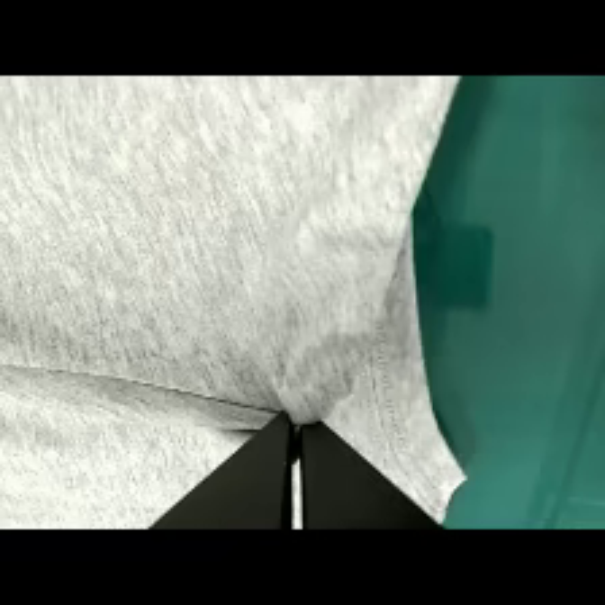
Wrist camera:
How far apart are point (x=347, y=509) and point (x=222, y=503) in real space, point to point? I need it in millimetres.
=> Point (x=347, y=509) and point (x=222, y=503) are 22 millimetres apart.
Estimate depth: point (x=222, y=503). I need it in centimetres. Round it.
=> Point (x=222, y=503) sits 11 centimetres from the camera.
